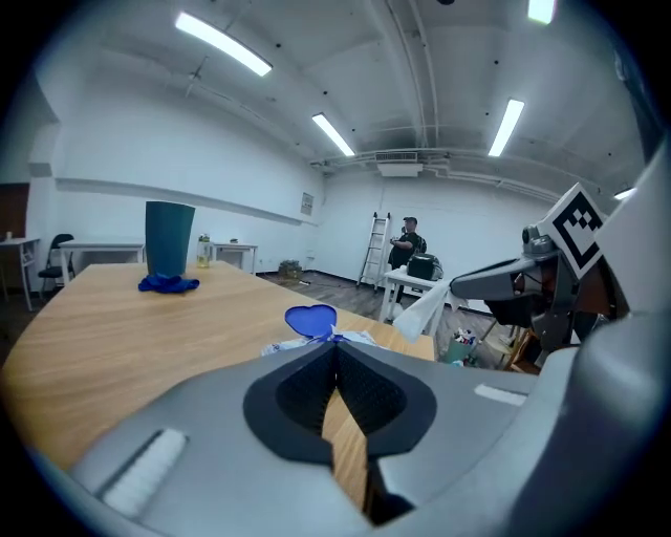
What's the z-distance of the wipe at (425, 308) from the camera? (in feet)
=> Roughly 0.6 feet.
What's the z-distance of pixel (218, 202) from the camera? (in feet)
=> Roughly 7.6 feet.
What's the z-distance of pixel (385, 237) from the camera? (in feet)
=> Roughly 11.8 feet.
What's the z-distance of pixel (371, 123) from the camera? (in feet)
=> Roughly 8.1 feet.
